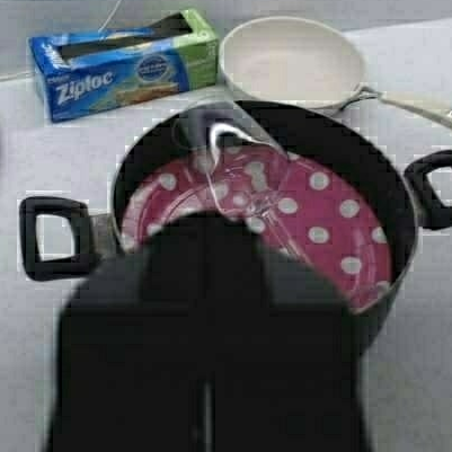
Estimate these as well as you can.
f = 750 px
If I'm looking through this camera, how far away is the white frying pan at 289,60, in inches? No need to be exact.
33 in
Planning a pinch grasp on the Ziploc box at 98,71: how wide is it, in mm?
75 mm
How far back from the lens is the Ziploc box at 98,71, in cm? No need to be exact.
72 cm
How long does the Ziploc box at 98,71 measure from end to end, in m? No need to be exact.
0.18 m
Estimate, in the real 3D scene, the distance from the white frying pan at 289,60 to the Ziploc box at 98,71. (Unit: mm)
222 mm
